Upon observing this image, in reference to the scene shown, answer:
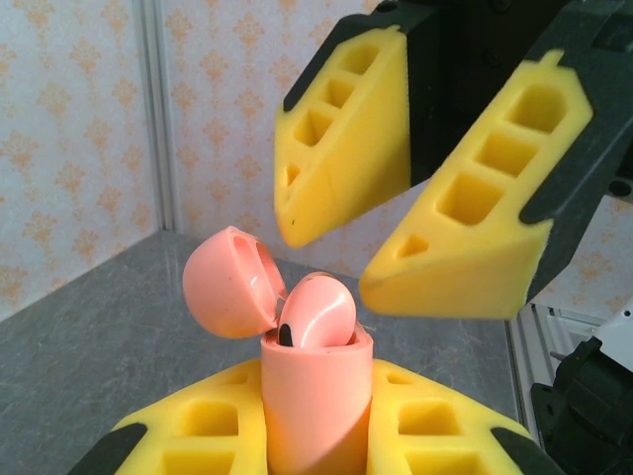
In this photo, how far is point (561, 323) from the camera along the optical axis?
64.8cm

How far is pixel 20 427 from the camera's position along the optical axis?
1.356 ft

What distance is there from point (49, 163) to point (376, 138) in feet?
2.177

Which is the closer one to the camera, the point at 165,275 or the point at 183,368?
the point at 183,368

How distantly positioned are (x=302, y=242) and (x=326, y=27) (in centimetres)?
62.5

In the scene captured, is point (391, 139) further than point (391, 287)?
Yes

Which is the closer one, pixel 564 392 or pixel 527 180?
pixel 527 180

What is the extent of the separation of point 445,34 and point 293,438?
0.118 metres

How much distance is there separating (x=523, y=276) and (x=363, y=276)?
0.033m

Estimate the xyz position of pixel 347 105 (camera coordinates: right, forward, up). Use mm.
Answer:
(10, 104, 36)

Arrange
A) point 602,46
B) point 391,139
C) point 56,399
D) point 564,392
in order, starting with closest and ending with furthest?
1. point 602,46
2. point 391,139
3. point 564,392
4. point 56,399

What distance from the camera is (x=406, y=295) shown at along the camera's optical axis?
0.086 metres

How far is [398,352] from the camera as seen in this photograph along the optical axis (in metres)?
0.562

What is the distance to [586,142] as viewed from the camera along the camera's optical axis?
7.2 cm

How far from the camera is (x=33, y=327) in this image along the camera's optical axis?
551 mm

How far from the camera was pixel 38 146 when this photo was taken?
1.925 ft

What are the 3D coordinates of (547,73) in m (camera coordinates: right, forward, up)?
(0.050, 0.081, 0.035)

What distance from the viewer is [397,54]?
10.4 centimetres

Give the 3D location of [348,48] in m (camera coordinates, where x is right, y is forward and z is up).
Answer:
(0.011, 0.111, 0.054)

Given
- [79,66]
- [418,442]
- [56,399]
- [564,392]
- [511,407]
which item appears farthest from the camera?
[79,66]

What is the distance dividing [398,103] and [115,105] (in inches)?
28.75

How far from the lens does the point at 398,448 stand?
56mm

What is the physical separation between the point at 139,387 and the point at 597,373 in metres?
0.492
